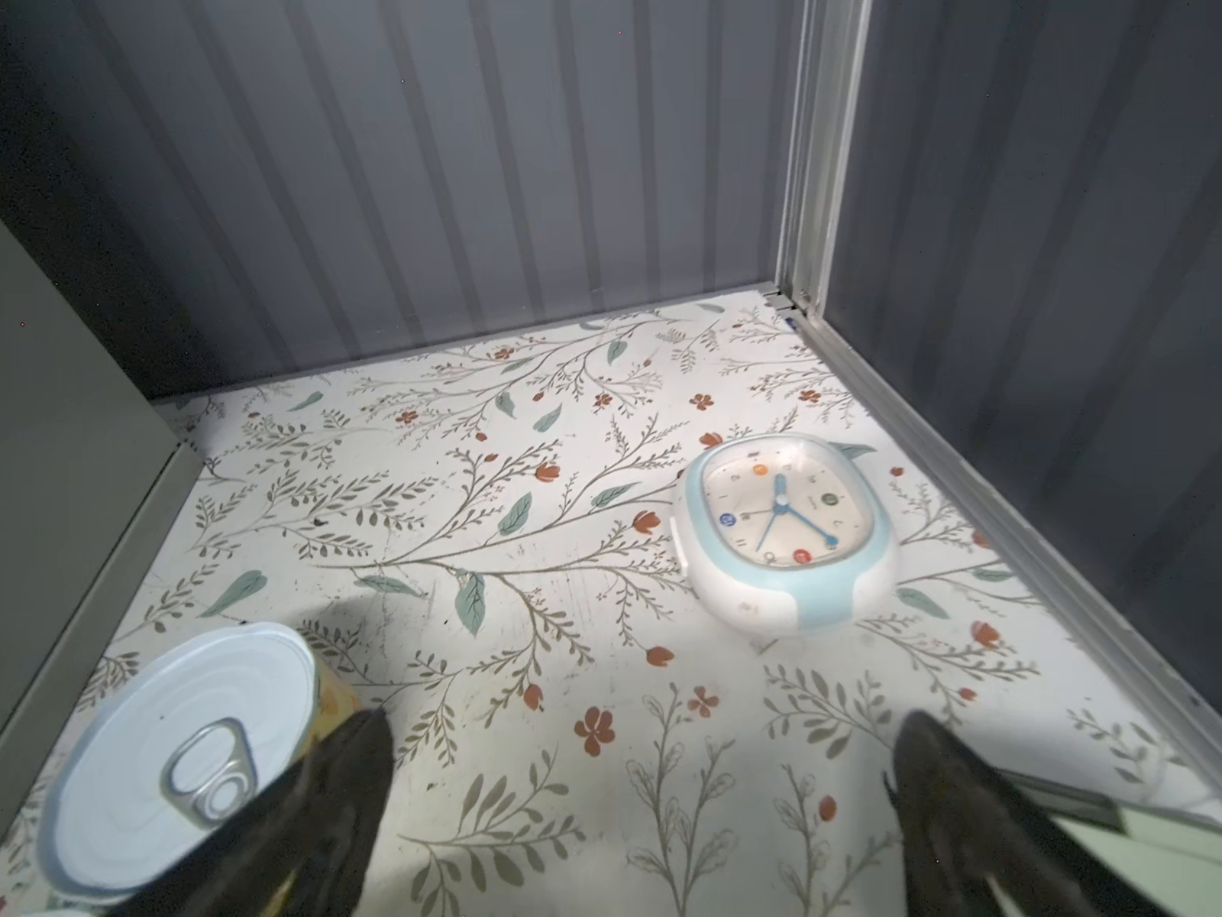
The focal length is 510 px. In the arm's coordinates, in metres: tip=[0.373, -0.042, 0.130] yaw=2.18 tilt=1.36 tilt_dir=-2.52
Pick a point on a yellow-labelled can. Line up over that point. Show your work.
Yellow-labelled can: at (182, 755)
Where the gripper would land: (658, 913)
Gap right in the picture: about -0.143 m
Gap up in the picture: about 0.027 m
Picture right, in the arm's axes = (cos(yaw), sin(yaw)) = (cos(2.18), sin(2.18)) = (-0.572, 0.820)
Picture up, in the arm's axes = (-sin(yaw), cos(yaw)) = (-0.820, -0.572)
Move = gap right * picture right + gap up * picture up = -0.143 * (-0.572, 0.820) + 0.027 * (-0.820, -0.572) = (0.060, -0.133) m
Goal = tip + move = (0.373, -0.042) + (0.060, -0.133) = (0.433, -0.175) m
Distance to move = sqrt(0.060^2 + (-0.133)^2) = 0.146 m
Lined up already (within 0.02 m)? 0.146 >= 0.02, so no
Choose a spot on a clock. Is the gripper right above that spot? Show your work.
Clock: at (787, 524)
Where the gripper would land: (658, 913)
Gap right in the picture: about 0.066 m
Gap up in the picture: about 0.126 m
Picture right, in the arm's axes = (cos(yaw), sin(yaw)) = (cos(2.18), sin(2.18)) = (-0.572, 0.820)
Picture up, in the arm's axes = (-sin(yaw), cos(yaw)) = (-0.820, -0.572)
Move = gap right * picture right + gap up * picture up = 0.066 * (-0.572, 0.820) + 0.126 * (-0.820, -0.572) = (-0.141, -0.018) m
Goal = tip + move = (0.373, -0.042) + (-0.141, -0.018) = (0.232, -0.060) m
Distance to move = sqrt((-0.141)^2 + (-0.018)^2) = 0.142 m
Lined up (within 0.02 m)? 0.142 >= 0.02, so no
